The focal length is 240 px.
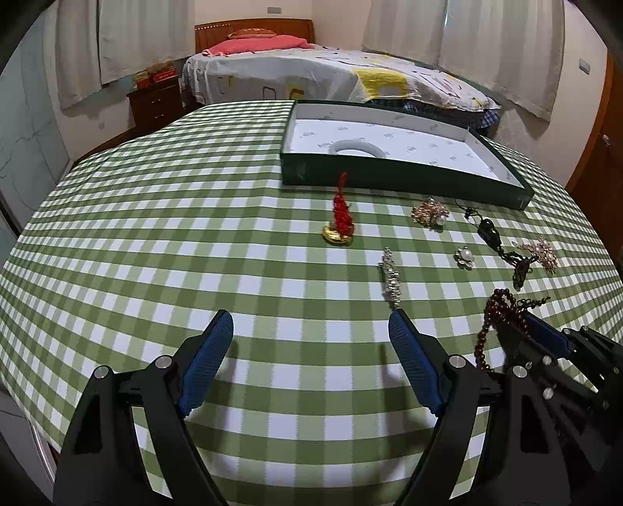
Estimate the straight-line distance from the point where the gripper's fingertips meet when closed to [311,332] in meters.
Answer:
0.01

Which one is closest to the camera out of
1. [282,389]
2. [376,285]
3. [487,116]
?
[282,389]

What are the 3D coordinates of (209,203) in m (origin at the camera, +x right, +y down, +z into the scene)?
(-0.095, -0.045, 0.207)

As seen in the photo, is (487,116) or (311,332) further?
(487,116)

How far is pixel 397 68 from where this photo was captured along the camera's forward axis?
749mm

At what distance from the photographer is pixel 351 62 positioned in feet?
1.94

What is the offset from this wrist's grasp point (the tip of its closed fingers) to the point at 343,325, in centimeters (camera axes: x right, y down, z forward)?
(1.9, 0.9, 0.8)

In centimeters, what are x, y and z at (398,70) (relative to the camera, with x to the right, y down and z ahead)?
(33.7, -70.7, 69.8)

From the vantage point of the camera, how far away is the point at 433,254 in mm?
177

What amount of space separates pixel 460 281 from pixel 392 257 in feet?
0.19

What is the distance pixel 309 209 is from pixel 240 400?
155 millimetres

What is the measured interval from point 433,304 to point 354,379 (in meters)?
0.08

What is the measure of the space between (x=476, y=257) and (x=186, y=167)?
325 mm

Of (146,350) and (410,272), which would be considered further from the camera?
(410,272)

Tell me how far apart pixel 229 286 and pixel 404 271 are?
123mm

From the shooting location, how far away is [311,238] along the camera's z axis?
0.18m

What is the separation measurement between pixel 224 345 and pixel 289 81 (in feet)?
2.64

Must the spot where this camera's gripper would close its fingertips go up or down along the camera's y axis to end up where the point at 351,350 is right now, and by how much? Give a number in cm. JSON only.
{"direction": "down", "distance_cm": 2.2}

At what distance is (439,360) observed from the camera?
7.1 centimetres

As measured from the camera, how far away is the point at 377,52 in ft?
4.95

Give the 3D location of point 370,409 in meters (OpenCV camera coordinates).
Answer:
(0.031, 0.084, 0.105)

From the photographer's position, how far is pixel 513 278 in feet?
0.53

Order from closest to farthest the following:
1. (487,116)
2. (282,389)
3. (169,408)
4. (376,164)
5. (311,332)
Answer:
(169,408) → (282,389) → (311,332) → (376,164) → (487,116)

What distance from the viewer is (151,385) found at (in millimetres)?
55

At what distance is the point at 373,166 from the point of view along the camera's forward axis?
0.21m

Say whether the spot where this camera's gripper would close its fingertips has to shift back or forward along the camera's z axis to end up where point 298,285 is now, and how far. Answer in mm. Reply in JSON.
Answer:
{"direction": "forward", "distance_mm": 25}

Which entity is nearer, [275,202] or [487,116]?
[275,202]
